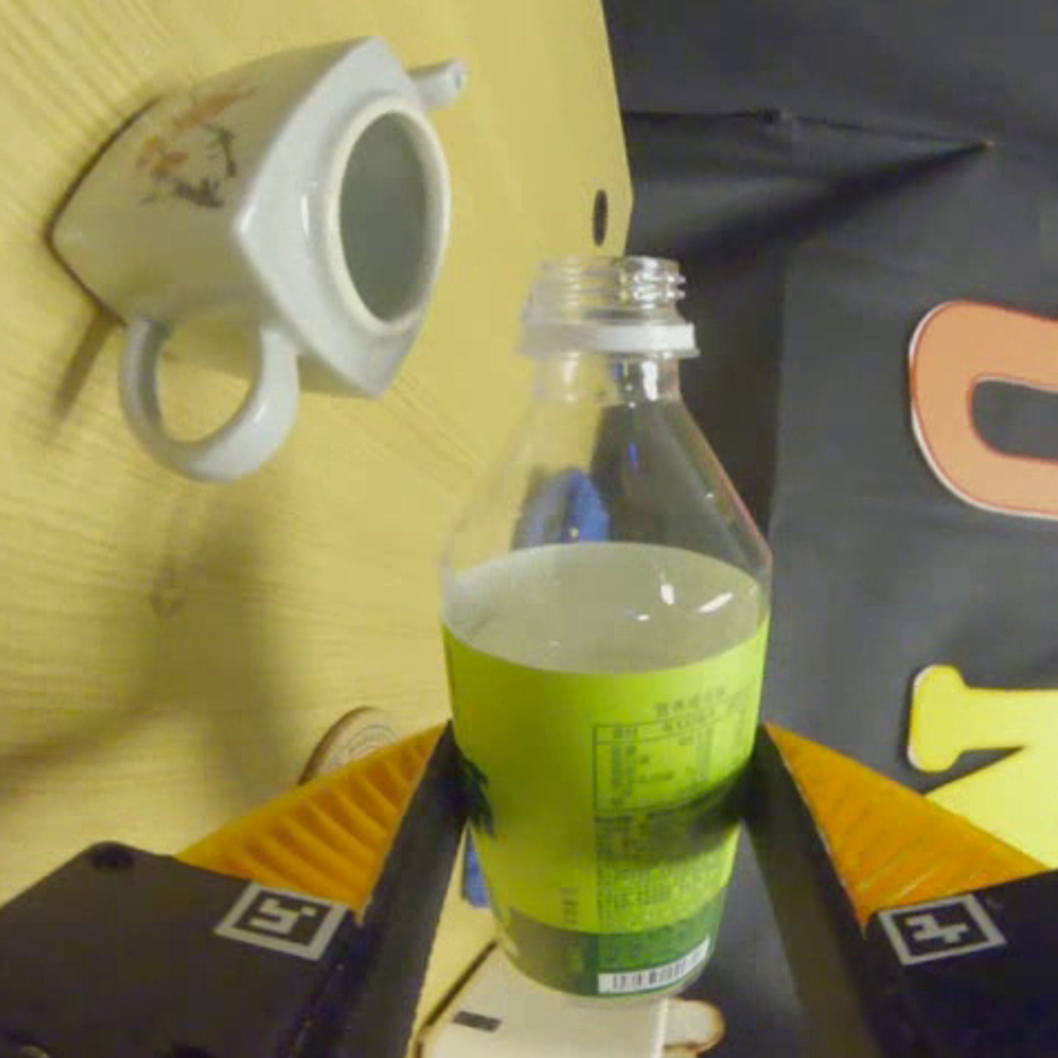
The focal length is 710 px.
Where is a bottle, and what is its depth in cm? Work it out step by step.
Pixel: (608, 560)
Edges: (444, 626), (766, 626)
Apparent size = 766 - 444 = 322 px
Actual size ≈ 5.1 cm
Depth = focal length × actual size / apparent size = 710 × 5.1 / 322 = 11.2 cm
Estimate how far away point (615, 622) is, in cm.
9.9
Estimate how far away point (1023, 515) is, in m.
0.67
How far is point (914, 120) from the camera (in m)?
0.88
